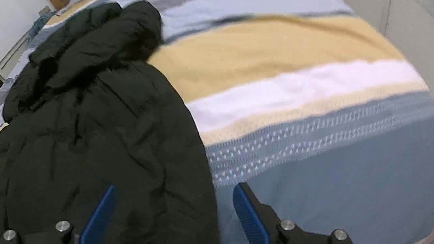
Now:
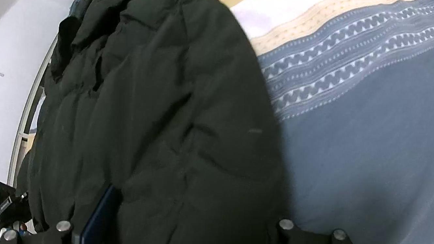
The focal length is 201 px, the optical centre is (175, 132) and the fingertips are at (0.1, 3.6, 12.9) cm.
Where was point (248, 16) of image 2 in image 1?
[199, 115]
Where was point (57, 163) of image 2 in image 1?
[34, 191]
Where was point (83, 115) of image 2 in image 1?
[63, 160]
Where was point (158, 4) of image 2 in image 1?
[140, 94]
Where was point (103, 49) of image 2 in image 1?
[81, 106]
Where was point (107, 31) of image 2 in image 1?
[81, 84]
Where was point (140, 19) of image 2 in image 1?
[122, 97]
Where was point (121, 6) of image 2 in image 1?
[100, 67]
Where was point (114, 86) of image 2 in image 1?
[98, 149]
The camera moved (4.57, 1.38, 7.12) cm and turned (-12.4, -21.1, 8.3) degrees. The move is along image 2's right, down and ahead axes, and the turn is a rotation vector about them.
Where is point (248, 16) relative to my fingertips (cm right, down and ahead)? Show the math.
In image 1: (199, 115)
Lens distortion: too large to triangulate
Depth by eye ≈ 13.4 cm
Right of the camera ≈ 5.9 cm
Down from the camera ≈ -9.3 cm
From the fingertips = (right, down, depth) - fingertips = (5.9, -9.3, 13.4) - (0.1, 3.6, 12.9) = (5.8, -12.9, 0.5) cm
Between the fingers? no
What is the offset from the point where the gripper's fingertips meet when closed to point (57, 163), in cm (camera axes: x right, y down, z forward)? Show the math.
In image 1: (34, 191)
Lens distortion: too large to triangulate
Depth by eye ≈ 18.2 cm
Right of the camera ≈ -12.3 cm
Down from the camera ≈ 3.3 cm
From the fingertips = (right, down, depth) - fingertips = (-12.3, 3.3, 18.2) - (0.1, 3.6, 12.9) = (-12.4, -0.3, 5.3) cm
Between the fingers? no
